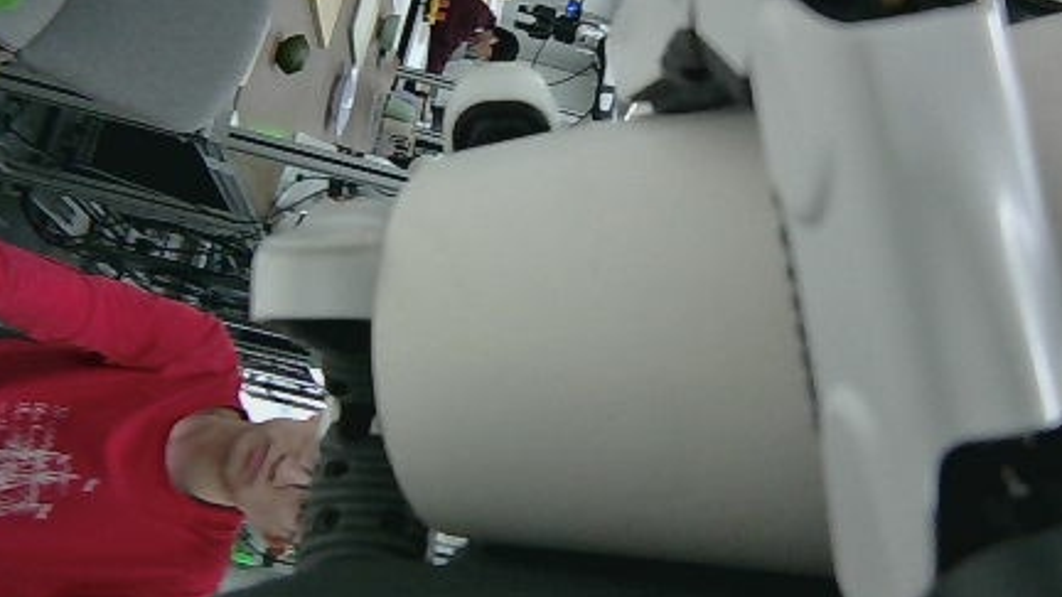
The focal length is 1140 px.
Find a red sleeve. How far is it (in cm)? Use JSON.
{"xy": [138, 327], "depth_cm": 119.6}
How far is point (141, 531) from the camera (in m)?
1.125
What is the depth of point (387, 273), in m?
0.115
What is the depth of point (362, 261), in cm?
13.3
